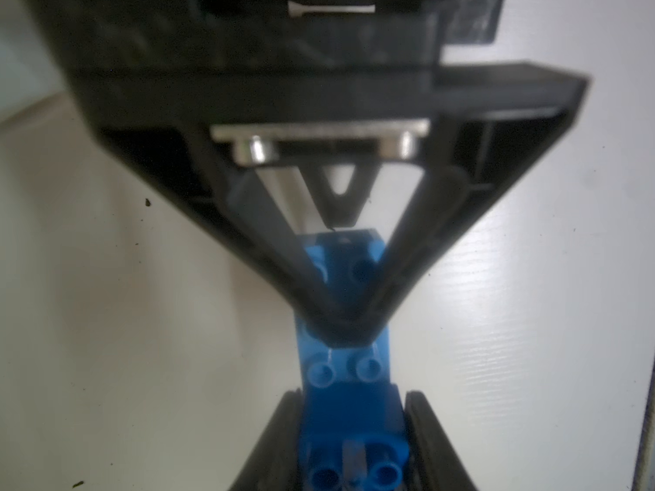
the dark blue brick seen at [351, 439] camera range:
0.078 m
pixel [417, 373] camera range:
0.187 m
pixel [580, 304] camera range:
0.175 m
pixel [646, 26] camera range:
0.137 m
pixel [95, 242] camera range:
0.168 m
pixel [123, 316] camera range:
0.178 m
